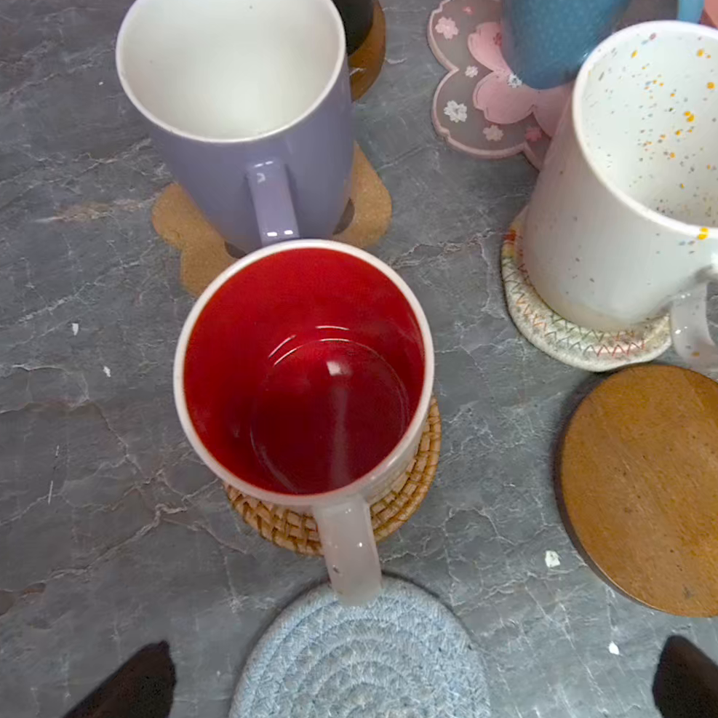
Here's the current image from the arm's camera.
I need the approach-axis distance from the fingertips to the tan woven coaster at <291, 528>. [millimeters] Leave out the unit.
113
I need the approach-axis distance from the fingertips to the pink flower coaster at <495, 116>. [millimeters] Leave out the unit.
273
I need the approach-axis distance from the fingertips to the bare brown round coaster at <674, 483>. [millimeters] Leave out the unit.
125
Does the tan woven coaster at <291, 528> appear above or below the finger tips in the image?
above
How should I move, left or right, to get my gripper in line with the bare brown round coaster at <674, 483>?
right
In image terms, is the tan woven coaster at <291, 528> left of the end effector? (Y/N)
Y
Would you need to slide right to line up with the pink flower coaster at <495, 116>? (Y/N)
Y
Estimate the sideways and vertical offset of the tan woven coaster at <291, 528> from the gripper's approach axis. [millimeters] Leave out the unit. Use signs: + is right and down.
[-54, 67]
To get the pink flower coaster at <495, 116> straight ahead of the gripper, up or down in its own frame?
up
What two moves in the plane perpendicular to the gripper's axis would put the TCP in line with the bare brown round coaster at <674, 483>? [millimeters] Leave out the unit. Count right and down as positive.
[124, 54]
